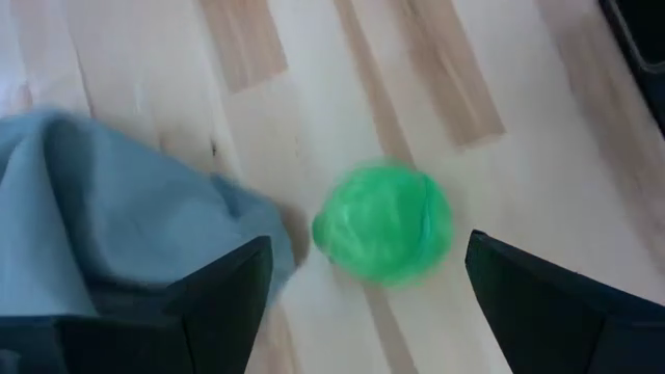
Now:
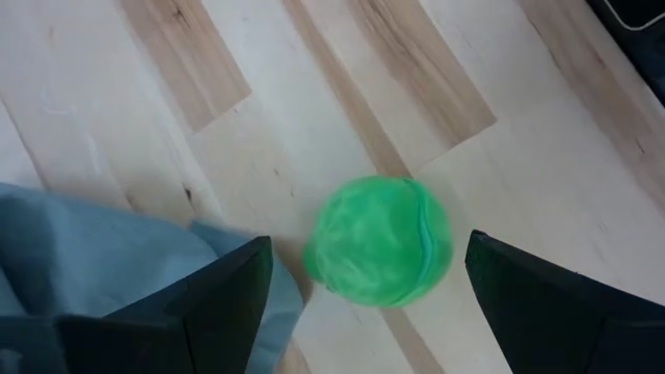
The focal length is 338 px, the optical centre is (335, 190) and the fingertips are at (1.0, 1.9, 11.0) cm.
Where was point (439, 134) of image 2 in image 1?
[448, 132]
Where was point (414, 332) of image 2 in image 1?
[391, 314]
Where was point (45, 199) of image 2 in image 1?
[92, 127]
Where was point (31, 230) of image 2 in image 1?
[77, 149]
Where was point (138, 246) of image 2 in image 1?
[163, 185]
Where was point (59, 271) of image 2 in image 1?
[94, 191]
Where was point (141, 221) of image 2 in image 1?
[170, 165]
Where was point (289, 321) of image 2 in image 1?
[280, 277]
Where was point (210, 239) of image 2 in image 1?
[224, 193]
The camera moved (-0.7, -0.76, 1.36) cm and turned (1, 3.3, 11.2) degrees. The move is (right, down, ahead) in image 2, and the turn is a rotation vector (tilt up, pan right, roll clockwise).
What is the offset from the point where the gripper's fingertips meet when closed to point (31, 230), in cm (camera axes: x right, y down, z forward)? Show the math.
Same point in image 1: (77, 149)
Lens distortion: small
Without the rotation = (77, 149) rotated by (-1, -3.3, -11.2) degrees = (42, 208)
Shift in y = 208 − 230 = -22 px
Pixels from centre = 208 − 190 = 18 px
Depth = (focal length × move down − pixels from centre × move ahead) ÷ shift = (338 × (-0.76) − 18 × 1.36) ÷ (-22) = (-256.88 − 24.48) ÷ (-22) = -281.36 ÷ (-22) = 12.8 cm
Right of the camera ≈ -11.7 cm
Down from the camera ≈ 1.5 cm
Offset = (right, down, depth) − fingertips = (-11.7, 1.5, 12.8) − (1.0, 1.9, 11.0) = (-12.7, -0.4, 1.8) cm
Would closing now pinch that exact spot? no
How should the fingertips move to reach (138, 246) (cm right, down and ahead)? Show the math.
Same point in image 1: (163, 185)
Lens distortion: small, but the point shifts too little to triangulate reliably
Depth by eye ≈ 14.2 cm
Right of the camera = (x − centre x) × depth ÷ focal length = (138 − 335) × 14.2 ÷ 338 = -8.3 cm
Down from the camera = (y − centre y) × depth ÷ focal length = (246 − 190) × 14.2 ÷ 338 = 2.4 cm
Offset = (right, down, depth) − fingertips = (-8.3, 2.4, 14.2) − (1.0, 1.9, 11.0) = (-9.3, 0.5, 3.2) cm
Would closing now pinch that exact spot? no
